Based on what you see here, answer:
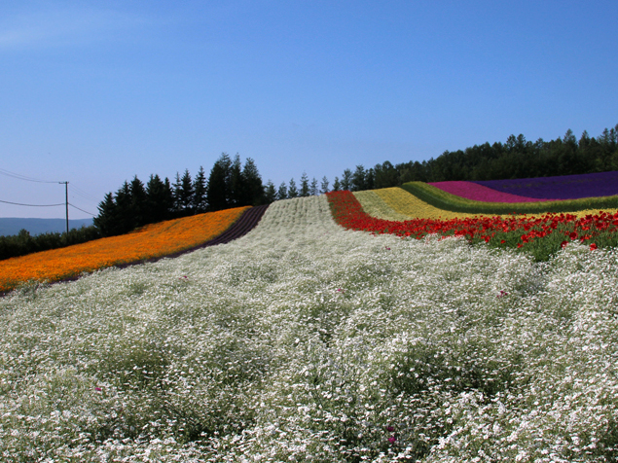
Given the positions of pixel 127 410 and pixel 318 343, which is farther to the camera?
pixel 318 343

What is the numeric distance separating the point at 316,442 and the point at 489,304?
437 centimetres

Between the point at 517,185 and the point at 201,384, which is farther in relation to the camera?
the point at 517,185

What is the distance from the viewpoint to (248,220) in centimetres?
4480

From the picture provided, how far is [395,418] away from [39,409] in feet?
12.5

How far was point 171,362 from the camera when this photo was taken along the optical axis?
616cm

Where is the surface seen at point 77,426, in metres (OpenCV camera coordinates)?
(-2.29, 1.93, 4.54)

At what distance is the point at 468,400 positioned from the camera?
4.39 metres

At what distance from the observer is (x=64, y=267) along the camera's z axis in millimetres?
18486

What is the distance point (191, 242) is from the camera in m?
29.9

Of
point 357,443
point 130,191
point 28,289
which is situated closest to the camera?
point 357,443

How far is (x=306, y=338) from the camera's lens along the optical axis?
21.9 feet

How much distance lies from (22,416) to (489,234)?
1188cm

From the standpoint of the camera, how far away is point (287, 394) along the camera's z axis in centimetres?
479

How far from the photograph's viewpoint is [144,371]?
6278 millimetres

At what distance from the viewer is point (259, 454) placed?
140 inches

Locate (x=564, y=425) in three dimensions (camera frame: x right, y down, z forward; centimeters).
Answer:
(196, 149, 351)

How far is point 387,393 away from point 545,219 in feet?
33.4

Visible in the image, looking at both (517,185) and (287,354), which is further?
(517,185)

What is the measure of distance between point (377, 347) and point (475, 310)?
8.33 ft

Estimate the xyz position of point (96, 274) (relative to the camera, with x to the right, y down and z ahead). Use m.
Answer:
(-7.50, 1.53, 16.19)

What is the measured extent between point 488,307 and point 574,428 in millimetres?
3618

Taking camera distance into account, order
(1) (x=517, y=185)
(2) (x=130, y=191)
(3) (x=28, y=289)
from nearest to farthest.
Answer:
(3) (x=28, y=289), (1) (x=517, y=185), (2) (x=130, y=191)
